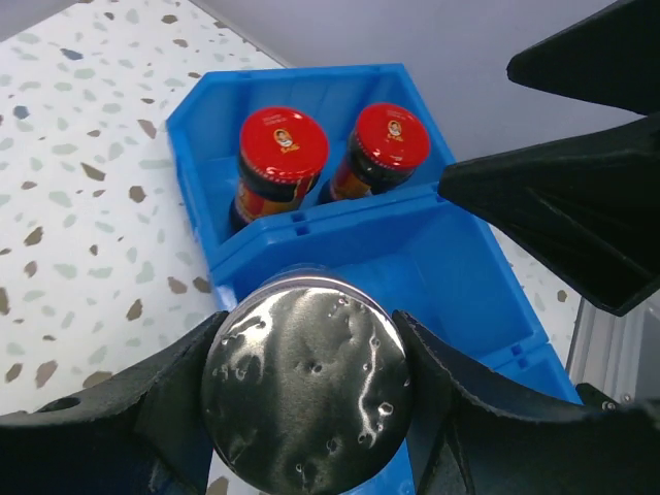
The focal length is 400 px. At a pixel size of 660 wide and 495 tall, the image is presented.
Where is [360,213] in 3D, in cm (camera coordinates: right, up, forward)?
(1.9, 3.0, 32.4)

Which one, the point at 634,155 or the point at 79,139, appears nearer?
the point at 634,155

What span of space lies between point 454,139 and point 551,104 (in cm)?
12.2

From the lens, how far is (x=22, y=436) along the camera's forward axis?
0.046 metres

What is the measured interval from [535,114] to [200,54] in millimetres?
402

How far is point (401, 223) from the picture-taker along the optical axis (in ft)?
1.194

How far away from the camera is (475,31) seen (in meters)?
0.425

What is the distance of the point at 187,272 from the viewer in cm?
37.4

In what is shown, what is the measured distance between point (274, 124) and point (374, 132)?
0.270 feet

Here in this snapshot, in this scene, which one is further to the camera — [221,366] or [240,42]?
[240,42]

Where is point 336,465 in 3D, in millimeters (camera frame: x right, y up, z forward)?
(0, -57, 105)

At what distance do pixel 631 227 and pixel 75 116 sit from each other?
18.36 inches

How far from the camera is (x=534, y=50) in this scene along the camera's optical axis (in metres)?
0.196

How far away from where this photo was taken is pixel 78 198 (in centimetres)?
36.9

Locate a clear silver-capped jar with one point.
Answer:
(304, 387)

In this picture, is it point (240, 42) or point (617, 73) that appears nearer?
point (617, 73)

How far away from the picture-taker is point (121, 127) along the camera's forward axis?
1.346 feet

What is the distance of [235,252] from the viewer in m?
0.307
